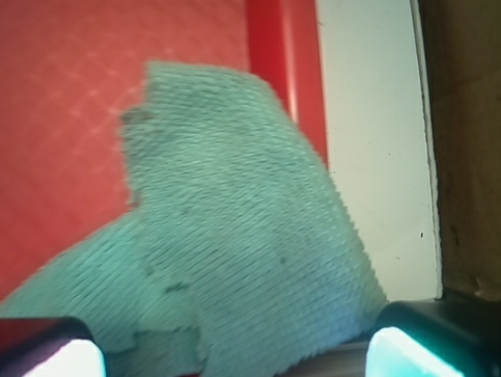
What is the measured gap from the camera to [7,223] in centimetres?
9.6

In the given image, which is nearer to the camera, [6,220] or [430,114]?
[6,220]

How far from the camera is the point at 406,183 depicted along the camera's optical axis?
0.123 metres

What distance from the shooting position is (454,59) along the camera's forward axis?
11.7 cm

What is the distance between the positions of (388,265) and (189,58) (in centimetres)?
9.6

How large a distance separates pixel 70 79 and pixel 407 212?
0.120 meters

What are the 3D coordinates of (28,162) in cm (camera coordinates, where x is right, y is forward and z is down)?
(-6.8, 9.8, -0.8)

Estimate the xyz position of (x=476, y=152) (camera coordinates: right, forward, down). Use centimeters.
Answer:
(7.4, 11.4, -1.2)

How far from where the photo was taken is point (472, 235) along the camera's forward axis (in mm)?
118

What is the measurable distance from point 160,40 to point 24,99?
0.046m

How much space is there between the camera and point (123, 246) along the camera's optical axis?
9.0 cm

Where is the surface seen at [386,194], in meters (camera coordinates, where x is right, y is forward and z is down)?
(0.047, 0.121, 0.002)

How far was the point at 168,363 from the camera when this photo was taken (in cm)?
8.9

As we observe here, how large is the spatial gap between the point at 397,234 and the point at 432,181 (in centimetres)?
2.3

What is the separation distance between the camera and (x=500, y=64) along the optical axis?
10.4cm

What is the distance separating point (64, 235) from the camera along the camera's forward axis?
0.324 feet

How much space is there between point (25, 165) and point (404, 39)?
0.133 m

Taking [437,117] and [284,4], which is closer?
[284,4]

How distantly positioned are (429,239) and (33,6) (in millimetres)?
154

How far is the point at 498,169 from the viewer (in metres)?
0.108
